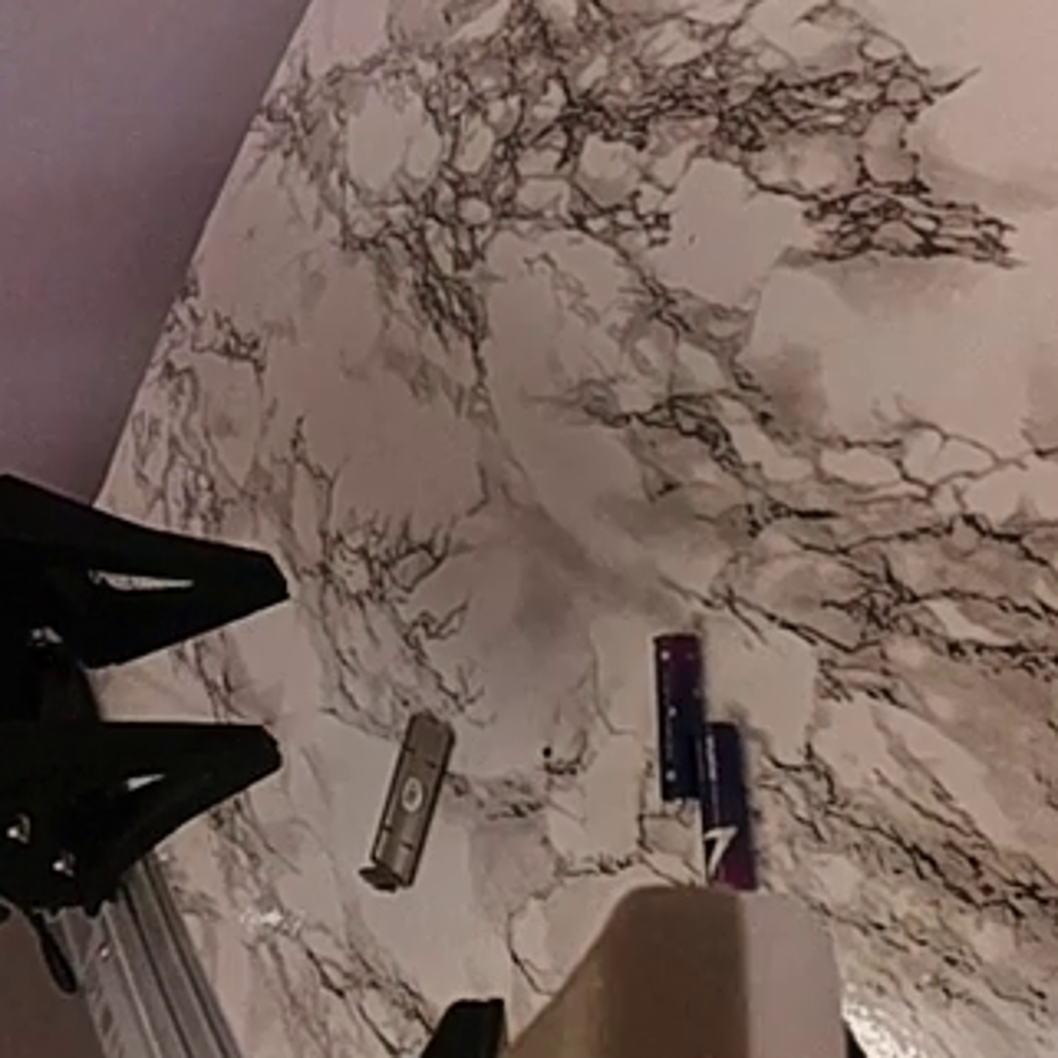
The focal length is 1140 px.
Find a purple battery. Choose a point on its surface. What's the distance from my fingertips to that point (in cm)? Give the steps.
Where the fingertips would meet: at (628, 1034), depth: about 9.4 cm
Purple battery: at (677, 654), depth: about 28.7 cm
Forward = object depth - fingertip depth = 28.7 - 9.4 = 19.3 cm
Right of the fingertips: about 1.7 cm
Down from the fingertips: about -0.3 cm
Distance = sqrt(forward^2 + right^2 + down^2) = sqrt(19.3^2 + 1.7^2 + (-0.3)^2) = 19.4 cm
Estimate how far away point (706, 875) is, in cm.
25.5
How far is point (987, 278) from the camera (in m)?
0.254
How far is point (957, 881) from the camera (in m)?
0.220
